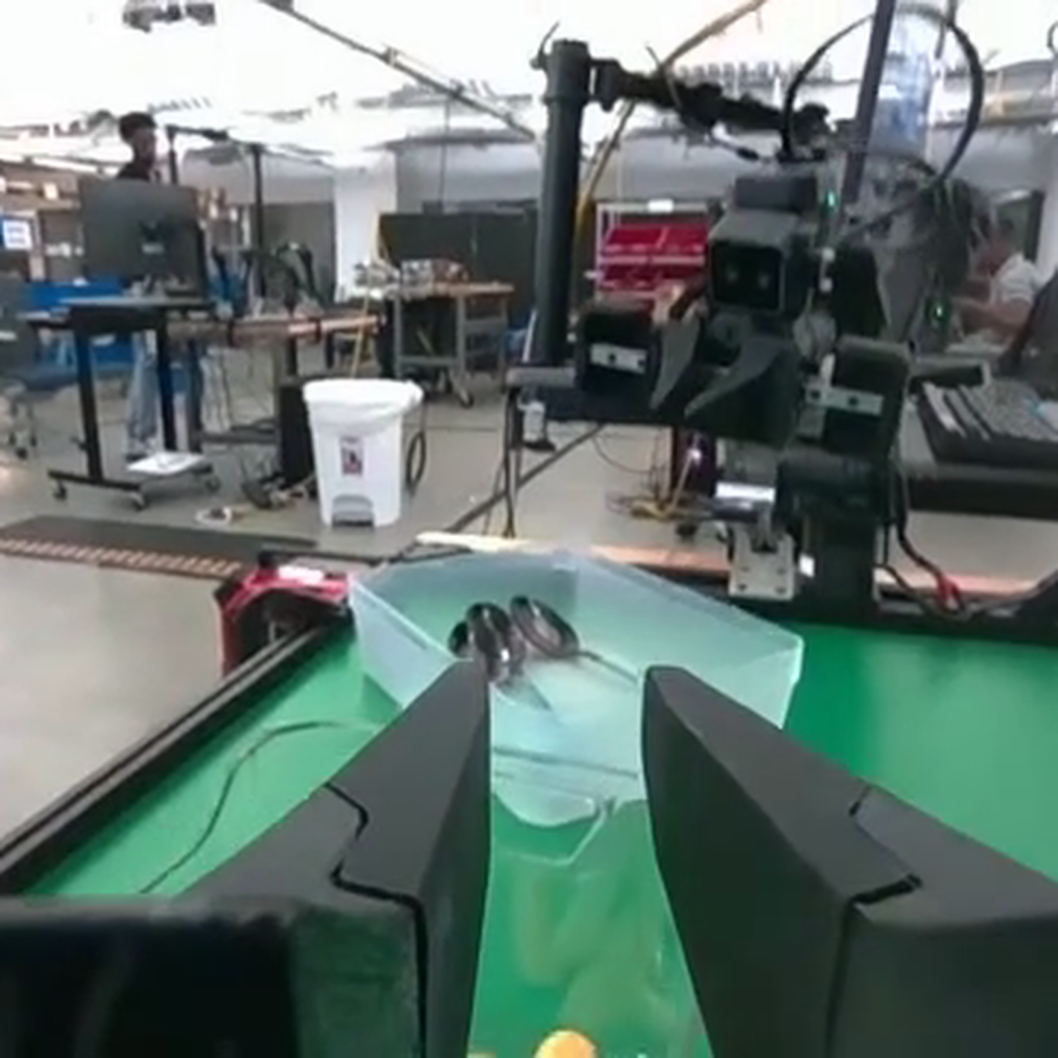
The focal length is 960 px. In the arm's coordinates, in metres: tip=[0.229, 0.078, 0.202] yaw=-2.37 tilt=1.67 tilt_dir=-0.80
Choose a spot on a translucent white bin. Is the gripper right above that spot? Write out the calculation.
Translucent white bin: at (568, 747)
Going straight down, the gripper lands: below the picture
Gap right in the picture ≈ 0.030 m
Gap up in the picture ≈ 0.335 m
Picture right, in the arm's axes = (cos(yaw), sin(yaw)) = (cos(-2.37), sin(-2.37)) = (-0.717, -0.697)
Picture up, in the arm's axes = (-sin(yaw), cos(yaw)) = (0.697, -0.717)
Move = gap right × picture right + gap up × picture up = 0.030 × (-0.717, -0.697) + 0.335 × (0.697, -0.717) = (0.212, -0.261) m
New position = tip + move = (0.229, 0.078) + (0.212, -0.261) = (0.441, -0.183) m
Distance to move = √(0.212² + (-0.261)²) = 0.336 m
Lined up (within 0.02 m)? 0.336 ≥ 0.02, so no
